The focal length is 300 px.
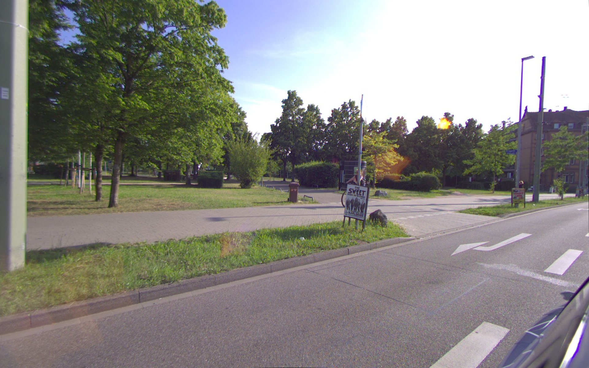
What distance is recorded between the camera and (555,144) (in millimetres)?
30314

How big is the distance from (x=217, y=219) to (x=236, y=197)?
6.79 meters

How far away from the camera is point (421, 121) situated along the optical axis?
5337cm

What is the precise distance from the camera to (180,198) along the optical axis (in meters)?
14.4

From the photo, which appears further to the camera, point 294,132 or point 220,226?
point 294,132

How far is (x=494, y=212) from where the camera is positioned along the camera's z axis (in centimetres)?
1453

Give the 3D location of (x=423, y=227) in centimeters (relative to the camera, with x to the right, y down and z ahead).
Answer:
(418, 142, 960)

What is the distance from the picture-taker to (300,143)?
4412cm

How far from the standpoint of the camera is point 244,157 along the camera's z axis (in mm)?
26690

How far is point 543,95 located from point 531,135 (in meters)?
55.7

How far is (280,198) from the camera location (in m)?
15.8

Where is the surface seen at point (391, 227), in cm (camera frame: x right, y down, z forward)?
(290, 130, 871)

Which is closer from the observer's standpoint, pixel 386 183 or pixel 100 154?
pixel 100 154

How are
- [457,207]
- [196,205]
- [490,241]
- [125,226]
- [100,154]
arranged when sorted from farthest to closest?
[457,207]
[100,154]
[196,205]
[490,241]
[125,226]

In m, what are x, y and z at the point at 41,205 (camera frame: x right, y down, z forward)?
(-7.98, 0.79, 9.75)

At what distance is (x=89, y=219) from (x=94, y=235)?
1860 millimetres

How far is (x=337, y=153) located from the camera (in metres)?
47.1

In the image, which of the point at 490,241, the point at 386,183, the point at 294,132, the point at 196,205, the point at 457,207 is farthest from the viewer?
the point at 294,132

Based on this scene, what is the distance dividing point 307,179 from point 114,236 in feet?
91.8

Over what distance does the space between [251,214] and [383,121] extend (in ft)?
152

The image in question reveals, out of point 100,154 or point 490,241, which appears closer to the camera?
point 490,241

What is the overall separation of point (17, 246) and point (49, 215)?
375cm

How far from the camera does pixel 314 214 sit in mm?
10590
